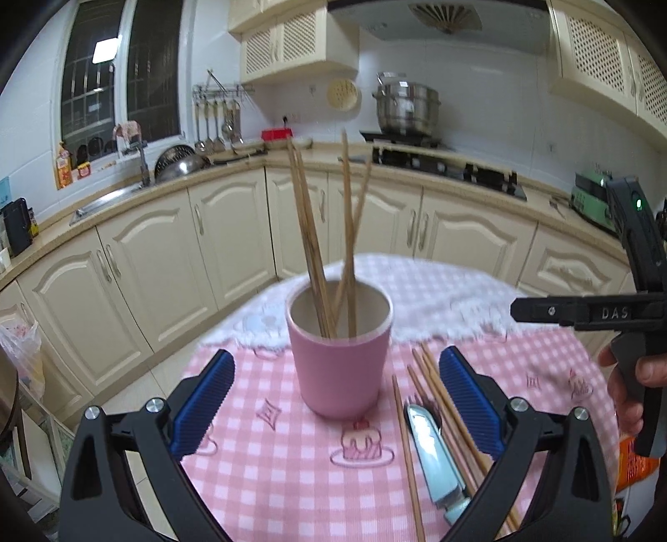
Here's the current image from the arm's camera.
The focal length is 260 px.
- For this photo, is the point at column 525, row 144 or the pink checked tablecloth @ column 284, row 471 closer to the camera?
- the pink checked tablecloth @ column 284, row 471
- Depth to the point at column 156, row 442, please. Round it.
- about 0.05 m
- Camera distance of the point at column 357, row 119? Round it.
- about 1.34 m
